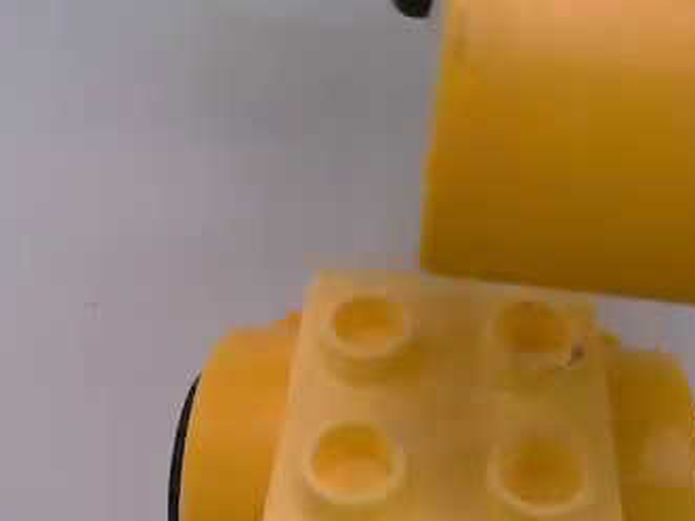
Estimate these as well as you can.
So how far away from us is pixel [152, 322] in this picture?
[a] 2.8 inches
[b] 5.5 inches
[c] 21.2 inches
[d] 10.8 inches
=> b
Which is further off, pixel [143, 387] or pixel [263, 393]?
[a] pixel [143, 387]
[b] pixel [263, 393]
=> a
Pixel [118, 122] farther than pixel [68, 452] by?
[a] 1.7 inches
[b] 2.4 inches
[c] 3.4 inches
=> b
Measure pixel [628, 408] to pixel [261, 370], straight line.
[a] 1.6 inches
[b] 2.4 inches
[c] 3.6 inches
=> a
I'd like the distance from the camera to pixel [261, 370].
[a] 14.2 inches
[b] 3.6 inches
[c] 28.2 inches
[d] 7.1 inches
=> b
